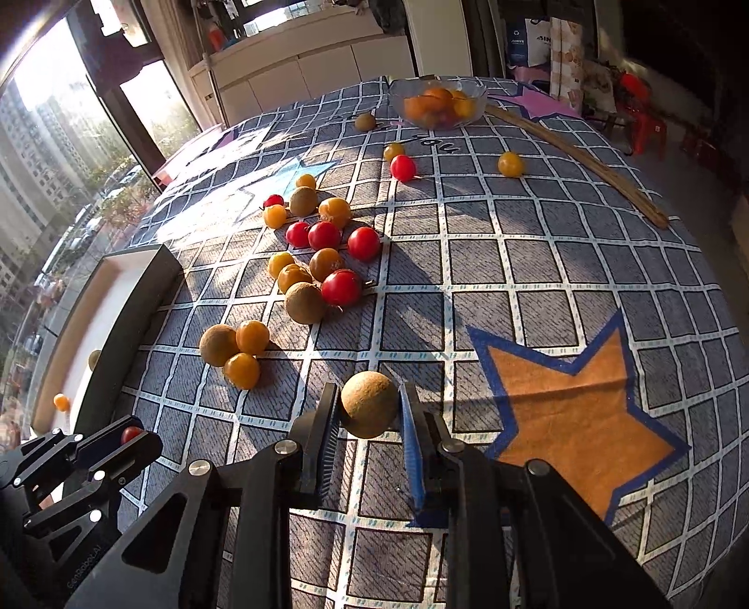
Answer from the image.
**Question:** In a horizontally flipped copy of this photo, which side of the brown longan seen at (x=369, y=410) would the orange star seen at (x=585, y=412) be on: right or left?
**Answer:** left

**Question:** If a scanner read this picture from top to bottom, which of the long wooden stick seen at (x=581, y=159) or the orange star seen at (x=585, y=412) would get scanned first?
**Answer:** the long wooden stick

**Question:** To grab the brown longan seen at (x=369, y=410) from the side while staying clear of the orange star seen at (x=585, y=412), approach from its right or left side, camera's view?
**Answer:** left

**Question:** If the camera had to dodge the long wooden stick seen at (x=581, y=159), which way should it dodge, right or left?
**Answer:** left

